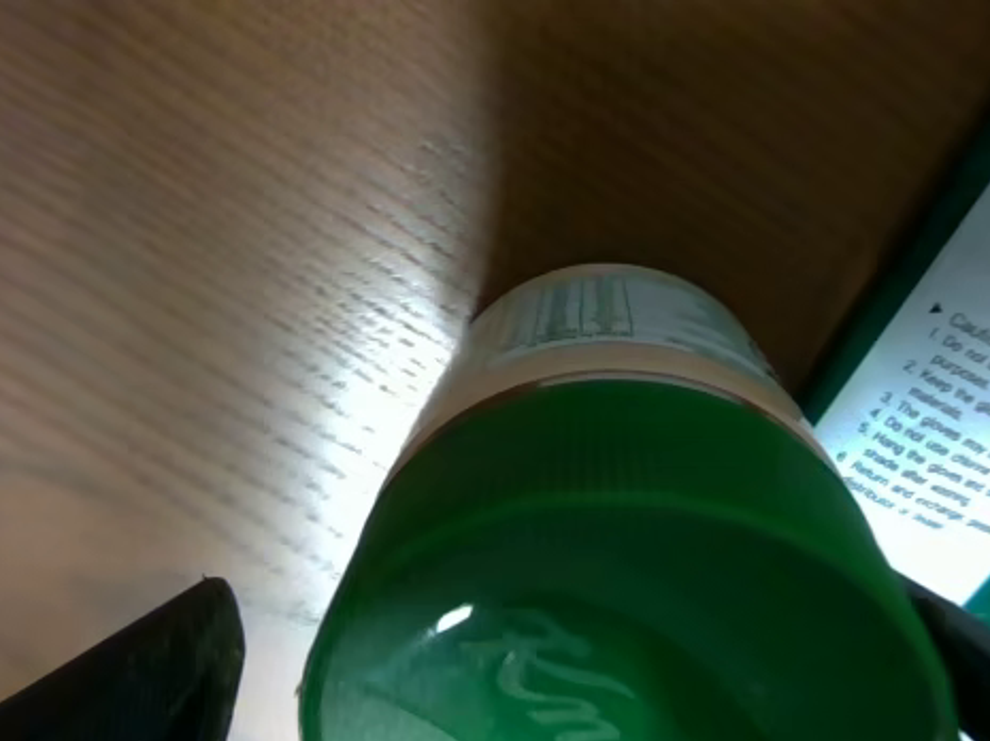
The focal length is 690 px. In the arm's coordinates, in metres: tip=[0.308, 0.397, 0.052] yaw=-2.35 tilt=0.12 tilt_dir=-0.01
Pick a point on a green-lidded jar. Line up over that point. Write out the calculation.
Green-lidded jar: at (618, 603)
Where the gripper would land: (553, 454)
Error right in the picture ≈ 0.010 m
Error up in the picture ≈ 0.027 m (as if seen from straight overhead; perspective puts the point's pixel below the landing spot)
Picture right, in the arm's axes = (cos(yaw), sin(yaw)) = (cos(-2.35), sin(-2.35)) = (-0.703, -0.711)
Picture up, in the arm's axes = (-sin(yaw), cos(yaw)) = (0.711, -0.703)
Move = error right × picture right + error up × picture up = 0.010 × (-0.703, -0.711) + 0.027 × (0.711, -0.703) = (0.012, -0.026) m
Goal = tip + move = (0.308, 0.397) + (0.012, -0.026) = (0.320, 0.371) m
Length of the move = √(0.012² + (-0.026)²) = 0.029 m
Lined up already (within 0.02 m)? 0.029 ≥ 0.02, so no
